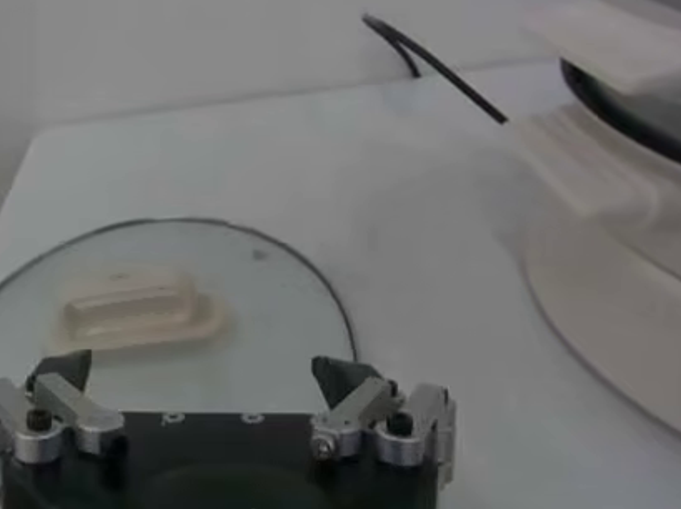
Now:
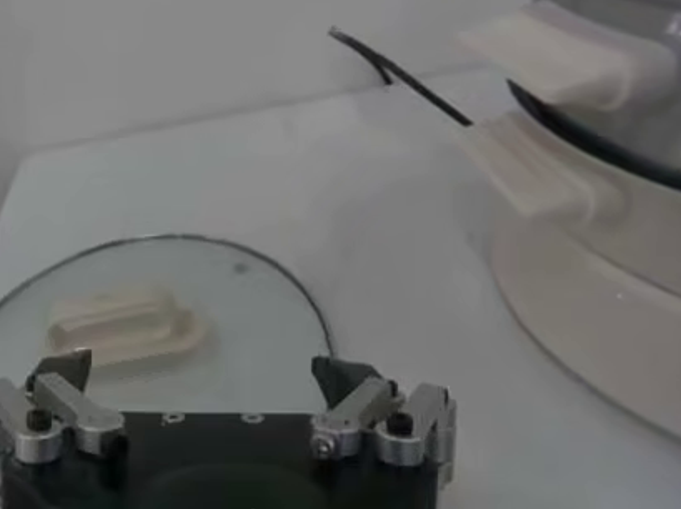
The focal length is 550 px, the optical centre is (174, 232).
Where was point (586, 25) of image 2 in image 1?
[668, 13]
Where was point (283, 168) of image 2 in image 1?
[306, 156]
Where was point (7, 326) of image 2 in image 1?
[16, 302]
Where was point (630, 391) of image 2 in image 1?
[672, 406]
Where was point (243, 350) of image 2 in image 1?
[262, 339]
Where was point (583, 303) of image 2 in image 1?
[628, 311]
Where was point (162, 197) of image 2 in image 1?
[180, 178]
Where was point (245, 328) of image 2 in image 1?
[264, 317]
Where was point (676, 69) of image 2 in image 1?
out of view
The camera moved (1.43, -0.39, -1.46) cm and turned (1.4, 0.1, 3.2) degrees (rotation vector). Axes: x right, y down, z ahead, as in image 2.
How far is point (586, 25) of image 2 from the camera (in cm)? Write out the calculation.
Match in image 1: (668, 13)
Lens distortion: small
Without the rotation = (668, 13) rotated by (-1.4, -0.1, -3.2) degrees = (649, 2)
Disparity in x = 649 - 586 = 63 px
Pixels from centre = 649 - 174 = 475 px
Depth = (focal length * move right - pixels from centre * move ahead) / disparity = (550 * 1.43 - 475 * (-1.46)) / 63 = (786.5 - (-693.5)) / 63 = 1480 / 63 = 23.5 cm
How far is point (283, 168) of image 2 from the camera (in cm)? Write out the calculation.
Match in image 1: (306, 156)
Lens distortion: small
Without the rotation = (306, 156) rotated by (-1.4, -0.1, -3.2) degrees = (301, 162)
Disparity in x = 301 - 283 = 18 px
Pixels from centre = 301 - 174 = 127 px
Depth = (focal length * move right - pixels from centre * move ahead) / disparity = (550 * 1.43 - 127 * (-1.46)) / 18 = (786.5 - (-185.42)) / 18 = 971.92 / 18 = 54.0 cm
